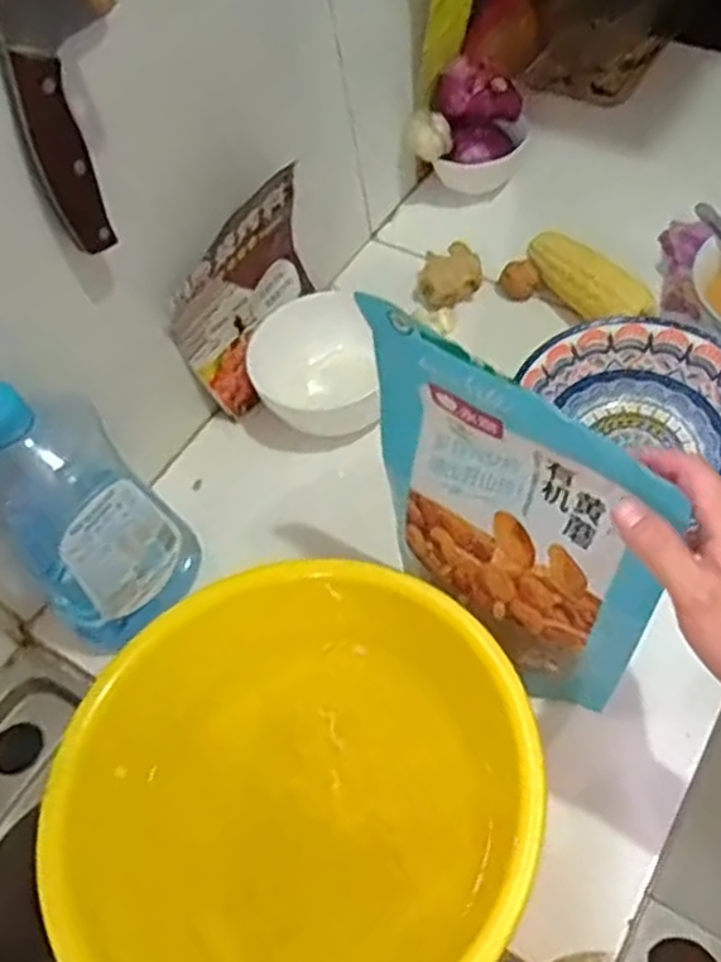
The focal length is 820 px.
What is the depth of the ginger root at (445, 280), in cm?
79.5
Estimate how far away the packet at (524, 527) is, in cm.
49.6
